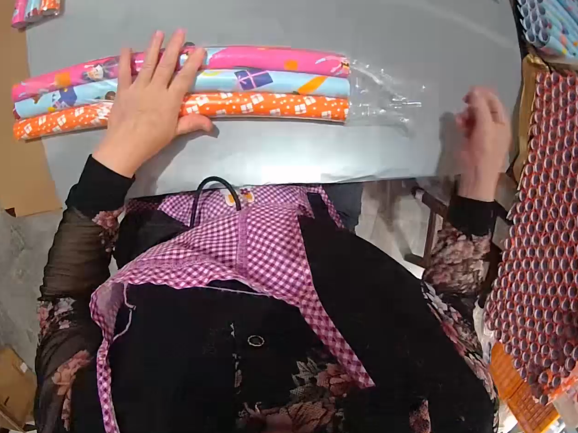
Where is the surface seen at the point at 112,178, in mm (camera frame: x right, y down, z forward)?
(-199, -47, 279)

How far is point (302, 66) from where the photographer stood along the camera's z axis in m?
0.312

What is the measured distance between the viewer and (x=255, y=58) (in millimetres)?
299

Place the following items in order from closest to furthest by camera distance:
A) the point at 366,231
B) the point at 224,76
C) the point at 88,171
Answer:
the point at 88,171, the point at 224,76, the point at 366,231

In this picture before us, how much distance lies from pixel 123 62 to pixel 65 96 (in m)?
0.096

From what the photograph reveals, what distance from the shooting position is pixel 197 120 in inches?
12.09

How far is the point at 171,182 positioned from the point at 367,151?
0.916ft

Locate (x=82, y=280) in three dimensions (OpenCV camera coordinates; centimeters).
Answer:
(-22.7, 6.9, 25.0)

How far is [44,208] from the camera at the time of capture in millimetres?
311

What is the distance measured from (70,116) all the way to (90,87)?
1.81 inches

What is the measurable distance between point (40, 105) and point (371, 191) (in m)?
0.953

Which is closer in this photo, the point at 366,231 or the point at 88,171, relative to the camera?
the point at 88,171

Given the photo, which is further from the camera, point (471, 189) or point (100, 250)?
point (471, 189)

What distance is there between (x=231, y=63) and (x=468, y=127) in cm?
30.7

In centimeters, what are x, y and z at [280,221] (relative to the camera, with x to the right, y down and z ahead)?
(-0.8, 0.5, 26.5)

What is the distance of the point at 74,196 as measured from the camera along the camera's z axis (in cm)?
26.1

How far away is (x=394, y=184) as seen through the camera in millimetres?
973

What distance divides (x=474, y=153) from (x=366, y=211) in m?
0.704

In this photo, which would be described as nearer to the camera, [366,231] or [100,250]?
[100,250]

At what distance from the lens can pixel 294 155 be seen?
39.1 centimetres

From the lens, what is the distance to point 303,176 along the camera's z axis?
0.400m

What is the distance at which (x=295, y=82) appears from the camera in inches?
12.53

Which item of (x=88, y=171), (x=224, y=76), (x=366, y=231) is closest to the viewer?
(x=88, y=171)
